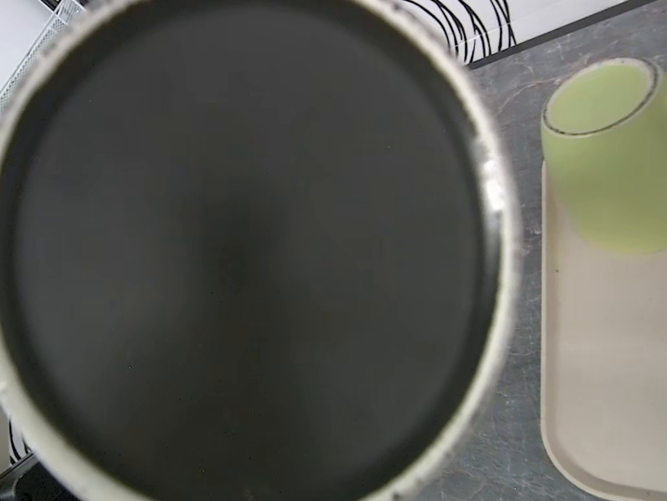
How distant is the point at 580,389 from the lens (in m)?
0.32

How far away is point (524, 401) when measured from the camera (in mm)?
333

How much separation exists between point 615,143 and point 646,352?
0.12 metres

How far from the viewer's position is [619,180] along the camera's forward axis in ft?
0.97

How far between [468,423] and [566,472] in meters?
0.28

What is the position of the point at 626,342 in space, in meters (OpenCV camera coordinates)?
(0.181, 0.054, 0.315)

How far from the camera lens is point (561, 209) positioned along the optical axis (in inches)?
15.21

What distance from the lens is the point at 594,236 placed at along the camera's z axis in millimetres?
348

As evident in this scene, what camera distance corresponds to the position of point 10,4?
653 millimetres

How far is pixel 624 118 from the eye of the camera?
0.899 feet

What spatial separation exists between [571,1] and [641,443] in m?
0.42

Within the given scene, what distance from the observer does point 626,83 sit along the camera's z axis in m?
0.28

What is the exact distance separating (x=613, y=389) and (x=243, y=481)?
31.0 centimetres

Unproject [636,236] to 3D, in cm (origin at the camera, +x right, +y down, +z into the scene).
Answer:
(19.4, -0.8, 32.7)

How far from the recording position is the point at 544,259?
362mm

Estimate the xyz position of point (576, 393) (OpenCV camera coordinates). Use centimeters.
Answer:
(15.3, 8.6, 31.6)
